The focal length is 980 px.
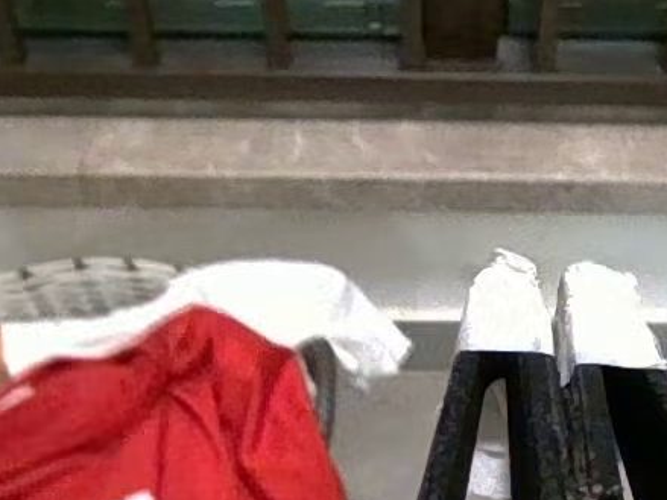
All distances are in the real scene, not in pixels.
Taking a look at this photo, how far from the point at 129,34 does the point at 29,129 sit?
0.134m

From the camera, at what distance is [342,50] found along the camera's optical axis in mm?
998

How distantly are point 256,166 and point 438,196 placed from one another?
0.173 meters

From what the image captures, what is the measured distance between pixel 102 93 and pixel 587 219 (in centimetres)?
48.7

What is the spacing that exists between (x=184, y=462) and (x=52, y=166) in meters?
0.505

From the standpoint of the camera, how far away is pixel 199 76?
0.985 meters

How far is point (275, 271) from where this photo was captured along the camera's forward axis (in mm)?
702

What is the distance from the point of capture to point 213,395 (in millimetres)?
562

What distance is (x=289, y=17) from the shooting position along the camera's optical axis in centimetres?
97.0

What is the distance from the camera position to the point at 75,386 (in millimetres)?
591

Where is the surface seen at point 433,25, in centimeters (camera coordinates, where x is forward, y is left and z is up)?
(95.1, -9.9, 21.2)

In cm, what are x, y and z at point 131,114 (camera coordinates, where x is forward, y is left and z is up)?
(101.6, 19.1, 13.0)

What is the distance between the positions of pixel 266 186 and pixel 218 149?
2.57 inches

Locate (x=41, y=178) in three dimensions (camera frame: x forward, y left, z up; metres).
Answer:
(0.969, 0.264, 0.064)

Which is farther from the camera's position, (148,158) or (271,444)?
(148,158)

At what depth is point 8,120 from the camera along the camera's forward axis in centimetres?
102.6

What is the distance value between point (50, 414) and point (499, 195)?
482 mm

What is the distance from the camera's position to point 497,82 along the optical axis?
0.949 metres

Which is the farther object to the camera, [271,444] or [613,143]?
[613,143]

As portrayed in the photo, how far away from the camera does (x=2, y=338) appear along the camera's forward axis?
706 millimetres
